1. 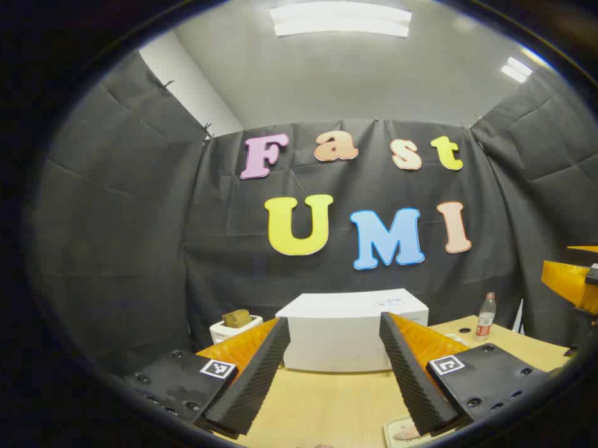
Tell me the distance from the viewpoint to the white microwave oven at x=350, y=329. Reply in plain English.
Close to 47.1 centimeters.
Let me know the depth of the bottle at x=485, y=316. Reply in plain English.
Maybe 38.8 centimeters.
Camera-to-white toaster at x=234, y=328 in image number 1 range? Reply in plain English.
About 60.5 centimeters from the camera.
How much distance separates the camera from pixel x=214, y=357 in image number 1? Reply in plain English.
It's 8.1 centimeters away.
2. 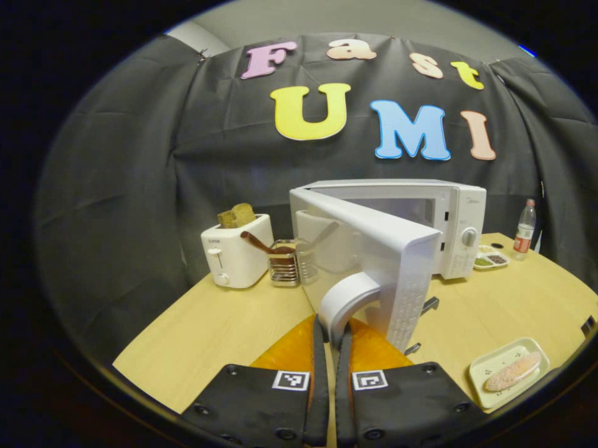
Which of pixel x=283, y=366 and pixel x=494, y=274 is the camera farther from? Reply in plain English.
pixel x=494, y=274
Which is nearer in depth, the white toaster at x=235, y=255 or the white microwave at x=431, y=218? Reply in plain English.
the white microwave
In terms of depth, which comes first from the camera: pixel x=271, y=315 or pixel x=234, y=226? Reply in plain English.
It's pixel x=271, y=315.
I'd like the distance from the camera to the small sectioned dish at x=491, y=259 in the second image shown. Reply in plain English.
Its depth is about 40.2 centimeters.
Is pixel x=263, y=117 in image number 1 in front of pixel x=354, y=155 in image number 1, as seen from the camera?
no
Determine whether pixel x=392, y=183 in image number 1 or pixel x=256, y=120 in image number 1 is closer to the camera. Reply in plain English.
That's pixel x=392, y=183 in image number 1.
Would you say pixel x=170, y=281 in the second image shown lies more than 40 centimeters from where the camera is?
yes
